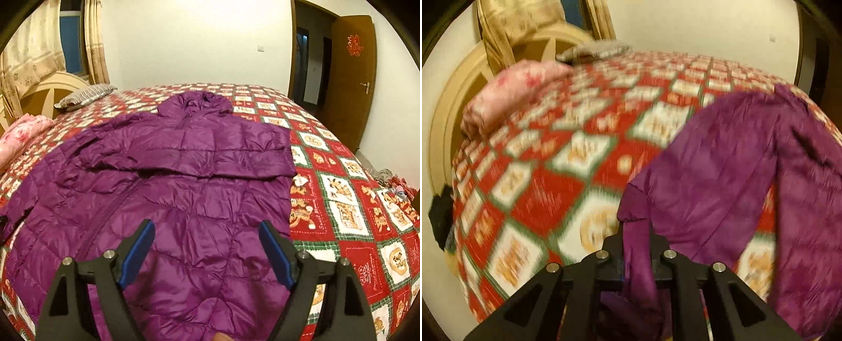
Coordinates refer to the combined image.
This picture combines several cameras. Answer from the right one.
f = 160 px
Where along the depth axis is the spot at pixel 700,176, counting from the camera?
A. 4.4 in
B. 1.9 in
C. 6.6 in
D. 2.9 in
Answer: C.
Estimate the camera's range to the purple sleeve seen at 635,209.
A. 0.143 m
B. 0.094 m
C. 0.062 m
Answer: A.
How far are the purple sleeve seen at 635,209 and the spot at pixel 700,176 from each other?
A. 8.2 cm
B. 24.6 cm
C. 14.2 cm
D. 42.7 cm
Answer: A.
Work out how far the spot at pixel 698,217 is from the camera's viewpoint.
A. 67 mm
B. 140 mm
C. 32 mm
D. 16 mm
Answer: B.
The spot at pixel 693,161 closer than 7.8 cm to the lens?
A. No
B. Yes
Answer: A.
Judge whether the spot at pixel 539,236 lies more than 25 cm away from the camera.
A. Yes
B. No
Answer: B.
